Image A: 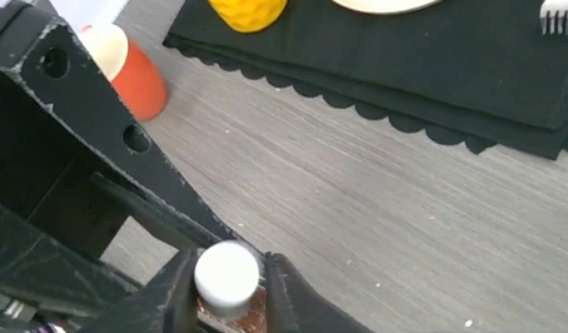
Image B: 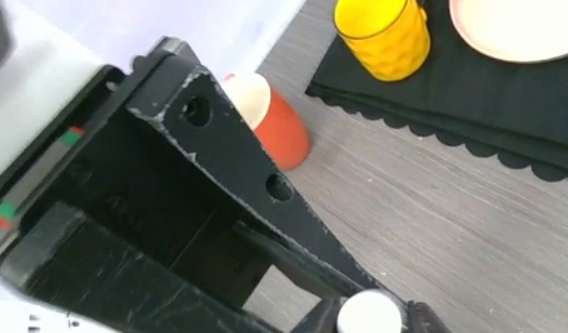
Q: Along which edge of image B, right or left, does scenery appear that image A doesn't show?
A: left
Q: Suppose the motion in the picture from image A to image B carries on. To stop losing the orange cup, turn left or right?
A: right
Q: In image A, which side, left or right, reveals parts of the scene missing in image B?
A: right
